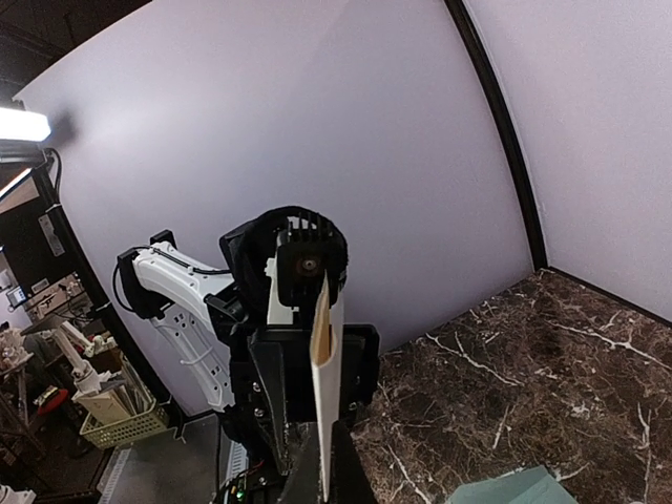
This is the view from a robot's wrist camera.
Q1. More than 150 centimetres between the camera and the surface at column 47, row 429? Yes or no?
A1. Yes

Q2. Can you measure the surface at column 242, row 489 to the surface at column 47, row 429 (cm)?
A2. 381.9 centimetres

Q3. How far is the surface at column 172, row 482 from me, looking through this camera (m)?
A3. 0.599 metres

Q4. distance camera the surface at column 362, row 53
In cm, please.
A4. 67.3 centimetres

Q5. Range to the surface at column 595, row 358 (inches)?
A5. 18.4 inches

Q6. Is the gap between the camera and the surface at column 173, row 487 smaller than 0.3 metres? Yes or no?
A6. No

